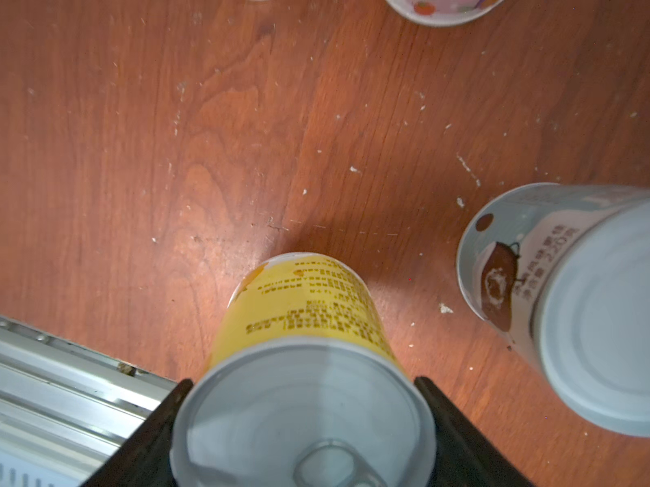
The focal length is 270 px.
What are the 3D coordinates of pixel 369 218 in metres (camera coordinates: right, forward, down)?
(0.023, 0.150, -0.013)

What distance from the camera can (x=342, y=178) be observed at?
146 mm

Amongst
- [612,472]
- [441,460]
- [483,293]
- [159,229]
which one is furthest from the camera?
[612,472]

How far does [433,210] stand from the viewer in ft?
0.485

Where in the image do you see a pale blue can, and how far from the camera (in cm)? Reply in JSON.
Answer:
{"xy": [588, 303], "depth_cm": 9.1}

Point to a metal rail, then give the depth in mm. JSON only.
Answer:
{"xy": [14, 379], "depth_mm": 184}

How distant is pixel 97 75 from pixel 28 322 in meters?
0.165

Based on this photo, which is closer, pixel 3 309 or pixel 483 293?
pixel 483 293

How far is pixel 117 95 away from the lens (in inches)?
5.55

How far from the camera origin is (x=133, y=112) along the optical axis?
0.143m

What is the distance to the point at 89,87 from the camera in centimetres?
14.1

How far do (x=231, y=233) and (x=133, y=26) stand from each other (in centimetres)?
11.3

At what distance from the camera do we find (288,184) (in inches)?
5.82

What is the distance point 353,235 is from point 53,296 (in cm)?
20.2

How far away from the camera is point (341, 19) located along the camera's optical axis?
0.130 metres

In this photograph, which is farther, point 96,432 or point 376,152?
point 96,432

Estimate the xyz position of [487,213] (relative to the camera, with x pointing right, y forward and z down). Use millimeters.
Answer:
(78, 140, -14)

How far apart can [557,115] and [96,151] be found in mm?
242

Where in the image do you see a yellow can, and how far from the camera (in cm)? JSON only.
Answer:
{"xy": [301, 311], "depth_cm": 8.4}

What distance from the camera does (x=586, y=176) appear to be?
14.2 cm
